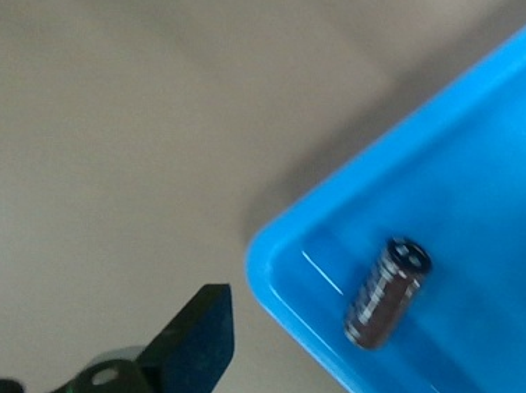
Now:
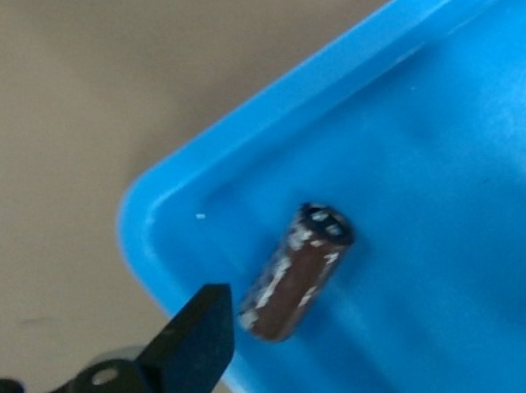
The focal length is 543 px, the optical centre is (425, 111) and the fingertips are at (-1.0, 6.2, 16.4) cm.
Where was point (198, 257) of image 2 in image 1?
[308, 287]
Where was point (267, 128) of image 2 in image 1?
[358, 190]
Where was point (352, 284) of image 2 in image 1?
[432, 301]
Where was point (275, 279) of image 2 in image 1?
[372, 302]
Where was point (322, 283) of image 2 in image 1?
[409, 302]
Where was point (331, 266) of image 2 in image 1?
[415, 290]
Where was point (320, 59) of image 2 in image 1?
[398, 134]
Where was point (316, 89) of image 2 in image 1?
[396, 158]
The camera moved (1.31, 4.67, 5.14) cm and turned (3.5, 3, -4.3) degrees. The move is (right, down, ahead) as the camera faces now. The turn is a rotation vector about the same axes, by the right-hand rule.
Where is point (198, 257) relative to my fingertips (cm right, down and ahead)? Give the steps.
Same point in image 1: (308, 287)
Lens distortion: small
Without the rotation = (308, 287) rotated by (-3.5, -3, 4.3) degrees = (260, 316)
Disparity in x = 260 - 198 = 62 px
Pixels from centre = 260 - 425 = -165 px
Depth = (focal length * move right - pixels from centre * move ahead) / disparity = (543 * 1.31 - (-165) * 5.14) / 62 = (711.33 - (-848.1)) / 62 = 1559.43 / 62 = 25.2 cm
Right of the camera = (x - centre x) * depth / focal length = (198 - 425) * 25.2 / 543 = -10.5 cm
Down from the camera = (y - centre y) * depth / focal length = (257 - 111) * 25.2 / 543 = 6.8 cm
From the fingertips = (right, down, depth) - fingertips = (-10.5, 6.8, 25.2) - (-1.0, 6.2, 16.4) = (-9.5, 0.6, 8.8) cm
If I closed now, would that point be between the fingertips? no
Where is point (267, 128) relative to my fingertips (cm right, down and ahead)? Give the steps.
Same point in image 1: (358, 190)
Lens distortion: small
Without the rotation = (358, 190) rotated by (-3.5, -3, 4.3) degrees = (321, 219)
Disparity in y = 219 - 128 = 91 px
Pixels from centre = 219 - 111 = 108 px
Depth = (focal length * move down - pixels from centre * move ahead) / disparity = (543 * 4.67 - 108 * 5.14) / 91 = (2535.81 - 555.12) / 91 = 1980.69 / 91 = 21.8 cm
Right of the camera = (x - centre x) * depth / focal length = (267 - 425) * 21.8 / 543 = -6.3 cm
Down from the camera = (y - centre y) * depth / focal length = (128 - 111) * 21.8 / 543 = 0.7 cm
From the fingertips = (right, down, depth) - fingertips = (-6.3, 0.7, 21.8) - (-1.0, 6.2, 16.4) = (-5.3, -5.5, 5.4) cm
If I closed now, would that point be between the fingertips? no
